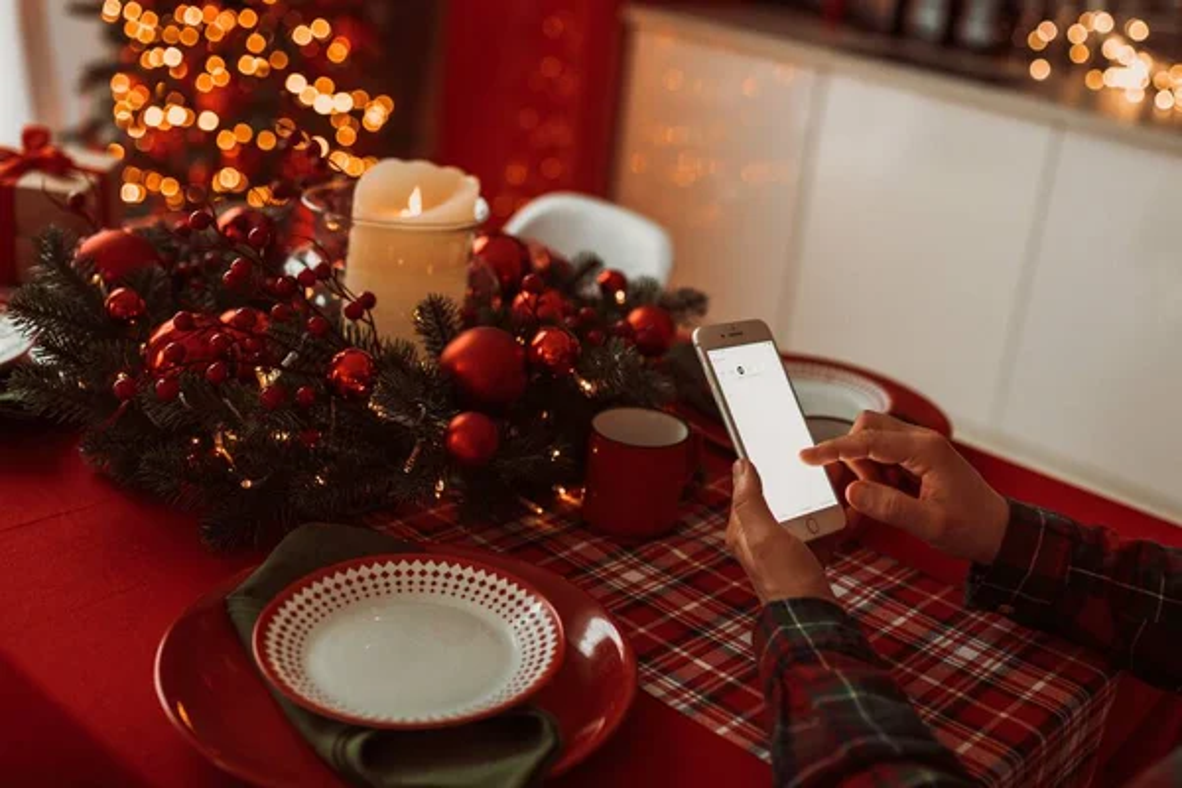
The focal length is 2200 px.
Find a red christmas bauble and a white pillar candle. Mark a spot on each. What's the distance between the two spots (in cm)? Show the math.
Red christmas bauble: pixel (485, 365), depth ≈ 147.6 cm
White pillar candle: pixel (410, 237), depth ≈ 155.5 cm
Offset in the image plane ≈ 10.8 cm
Depth offset = 155.5 - 147.6 = 7.9 cm
Total distance = √(offset in the image plane² + depth offset²) = √(10.8² + 7.9²) = 13.4 cm
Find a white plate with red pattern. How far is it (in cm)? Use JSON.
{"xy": [408, 641], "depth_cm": 132.7}
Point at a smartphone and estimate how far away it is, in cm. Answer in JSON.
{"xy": [767, 424], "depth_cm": 143.8}
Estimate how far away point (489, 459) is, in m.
1.473
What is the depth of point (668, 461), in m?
1.483
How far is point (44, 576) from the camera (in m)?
1.390
